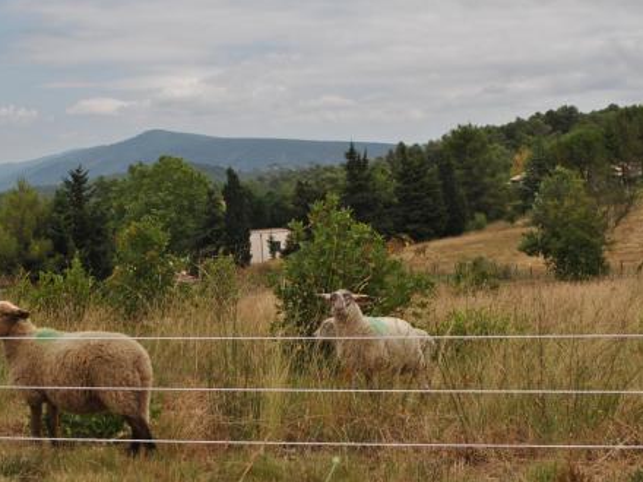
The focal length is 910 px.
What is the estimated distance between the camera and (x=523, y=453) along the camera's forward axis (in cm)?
662

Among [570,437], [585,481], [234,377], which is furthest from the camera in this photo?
[234,377]

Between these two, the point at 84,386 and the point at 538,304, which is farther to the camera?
the point at 538,304

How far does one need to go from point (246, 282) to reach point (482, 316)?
4991 millimetres

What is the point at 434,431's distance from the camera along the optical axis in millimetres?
6864

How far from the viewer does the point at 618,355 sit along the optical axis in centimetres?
828

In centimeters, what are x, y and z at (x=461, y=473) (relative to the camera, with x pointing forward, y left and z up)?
(603, -93, -155)

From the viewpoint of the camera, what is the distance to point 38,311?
38.4 ft

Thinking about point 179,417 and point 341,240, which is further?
point 341,240

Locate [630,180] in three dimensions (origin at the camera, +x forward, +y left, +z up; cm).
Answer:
(7883, -2661, 521)

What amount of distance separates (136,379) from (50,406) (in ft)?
3.07

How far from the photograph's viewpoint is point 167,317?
416 inches

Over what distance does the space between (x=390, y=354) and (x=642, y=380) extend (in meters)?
2.21

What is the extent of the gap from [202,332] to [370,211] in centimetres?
6610

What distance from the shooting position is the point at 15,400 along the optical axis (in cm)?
837

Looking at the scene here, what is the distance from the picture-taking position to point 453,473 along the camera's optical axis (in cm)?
605

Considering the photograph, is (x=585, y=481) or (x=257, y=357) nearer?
(x=585, y=481)

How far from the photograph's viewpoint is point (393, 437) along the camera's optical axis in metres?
6.92

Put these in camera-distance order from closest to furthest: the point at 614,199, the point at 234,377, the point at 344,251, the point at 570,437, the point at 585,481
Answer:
1. the point at 585,481
2. the point at 570,437
3. the point at 234,377
4. the point at 344,251
5. the point at 614,199

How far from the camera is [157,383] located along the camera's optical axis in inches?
335

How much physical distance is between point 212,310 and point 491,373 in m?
3.87

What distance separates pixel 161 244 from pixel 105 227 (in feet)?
179

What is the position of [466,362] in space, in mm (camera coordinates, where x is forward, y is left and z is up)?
(8352, -1338, -1123)
